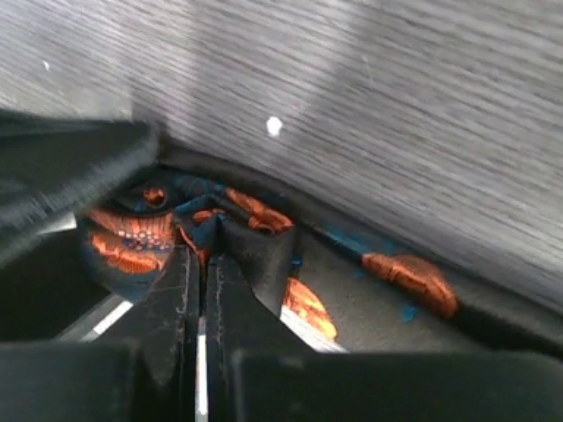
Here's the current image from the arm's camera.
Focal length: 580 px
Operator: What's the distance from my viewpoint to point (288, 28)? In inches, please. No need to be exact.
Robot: Looks like 4 inches.
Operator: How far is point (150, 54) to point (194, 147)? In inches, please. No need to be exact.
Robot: ~1 inch
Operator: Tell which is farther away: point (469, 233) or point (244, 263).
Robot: That would be point (244, 263).
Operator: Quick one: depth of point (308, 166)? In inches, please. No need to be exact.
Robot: Close to 5 inches.
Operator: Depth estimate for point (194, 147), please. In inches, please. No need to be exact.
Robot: Its depth is about 6 inches.
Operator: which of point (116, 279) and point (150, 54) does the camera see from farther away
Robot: I'd go with point (116, 279).
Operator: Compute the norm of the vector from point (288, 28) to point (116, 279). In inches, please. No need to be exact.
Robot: approx 3 inches
